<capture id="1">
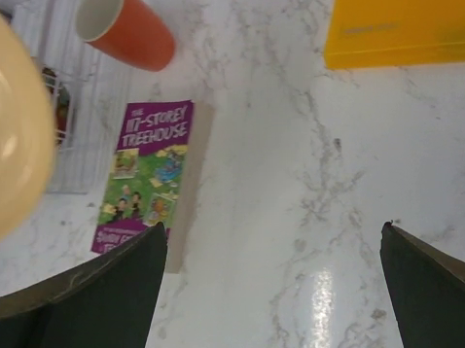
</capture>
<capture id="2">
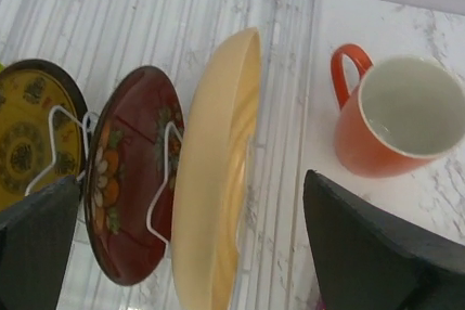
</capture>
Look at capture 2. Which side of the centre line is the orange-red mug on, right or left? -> Right.
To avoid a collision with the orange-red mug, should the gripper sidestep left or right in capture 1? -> Right.
